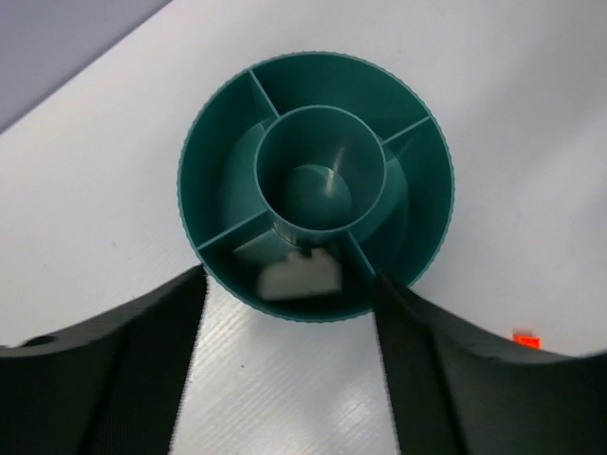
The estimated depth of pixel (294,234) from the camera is 0.190 m.
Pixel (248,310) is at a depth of 0.280 m.
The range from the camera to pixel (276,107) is 0.243 m.
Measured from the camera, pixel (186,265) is 0.283 m away.
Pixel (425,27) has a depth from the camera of 0.309 m.
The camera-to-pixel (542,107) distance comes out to 0.303 m.
